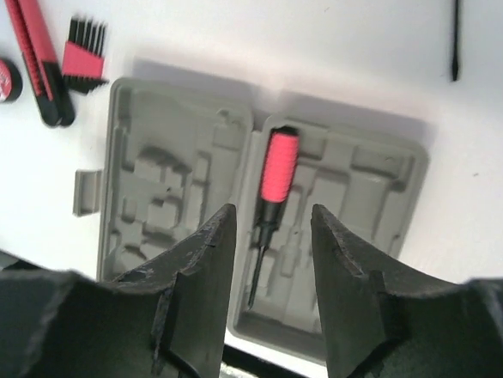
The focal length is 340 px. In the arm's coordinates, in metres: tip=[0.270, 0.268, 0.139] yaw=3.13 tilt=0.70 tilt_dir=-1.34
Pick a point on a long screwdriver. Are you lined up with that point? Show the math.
Long screwdriver: at (281, 159)
Spot straight below the gripper: (304, 160)
Error right in the image ≈ -0.016 m
Error up in the image ≈ 0.003 m
Image right, in the arm's axes = (cos(yaw), sin(yaw)) = (cos(3.13), sin(3.13)) = (-1.000, 0.012)
Image up, in the arm's axes = (-sin(yaw), cos(yaw)) = (-0.012, -1.000)
Move = error right * image right + error up * image up = -0.016 * (-1.000, 0.012) + 0.003 * (-0.012, -1.000) = (0.016, -0.003) m
Target = tip + move = (0.270, 0.268) + (0.016, -0.003) = (0.286, 0.265) m
Distance to move = sqrt(0.016^2 + (-0.003)^2) = 0.016 m
Lined up (within 0.02 m)? 0.016 < 0.02, so yes
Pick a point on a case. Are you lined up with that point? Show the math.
Case: at (184, 149)
Spot straight below the gripper: (304, 160)
Error right in the image ≈ -0.104 m
Error up in the image ≈ 0.004 m
Image right, in the arm's axes = (cos(yaw), sin(yaw)) = (cos(3.13), sin(3.13)) = (-1.000, 0.012)
Image up, in the arm's axes = (-sin(yaw), cos(yaw)) = (-0.012, -1.000)
Move = error right * image right + error up * image up = -0.104 * (-1.000, 0.012) + 0.004 * (-0.012, -1.000) = (0.104, -0.005) m
Target = tip + move = (0.270, 0.268) + (0.104, -0.005) = (0.374, 0.263) m
Distance to move = sqrt(0.104^2 + (-0.005)^2) = 0.104 m
Lined up (within 0.02 m)? 0.104 >= 0.02, so no
